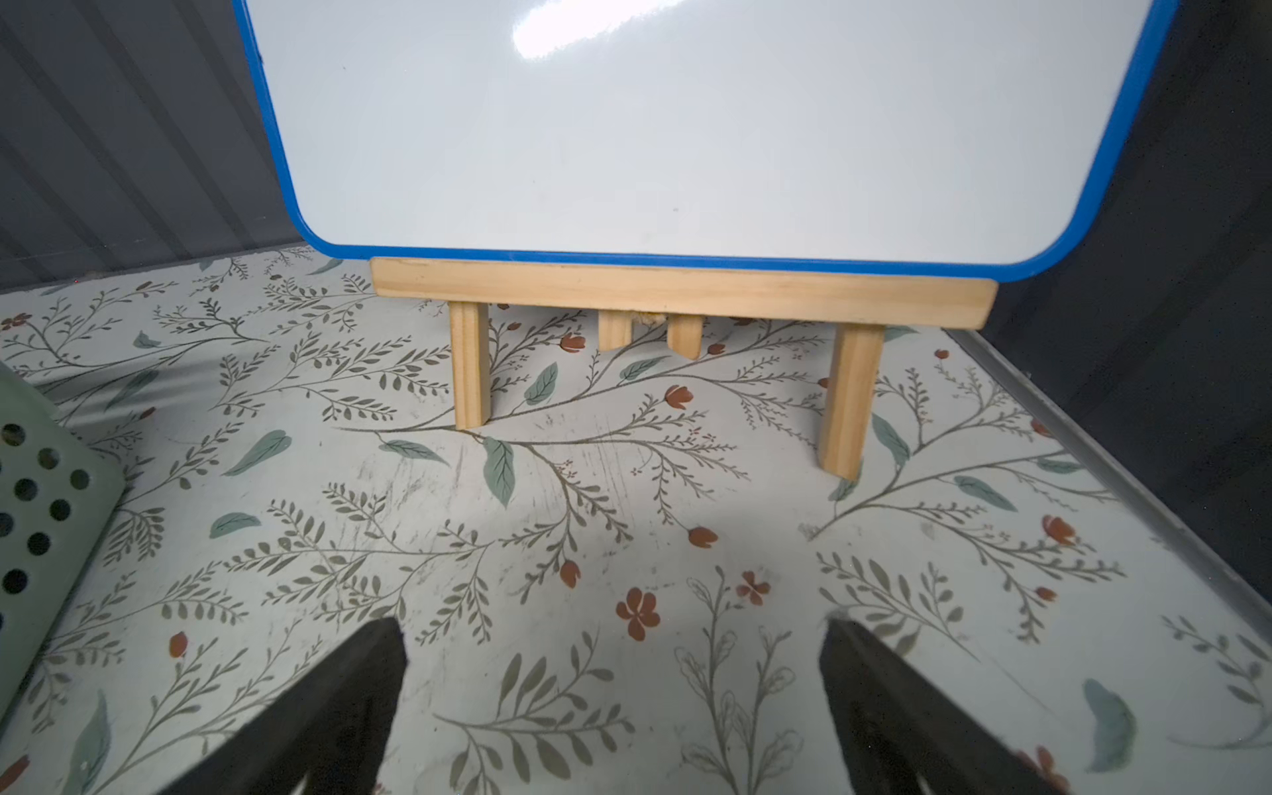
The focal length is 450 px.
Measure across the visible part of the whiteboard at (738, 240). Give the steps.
True size ≈ 27.0 cm
Edge pixels: (307, 240), (1080, 240)
Size in the image = 1080 − 307 = 773 px
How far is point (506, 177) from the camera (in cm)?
15.3
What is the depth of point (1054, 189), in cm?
13.0
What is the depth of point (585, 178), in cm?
14.8
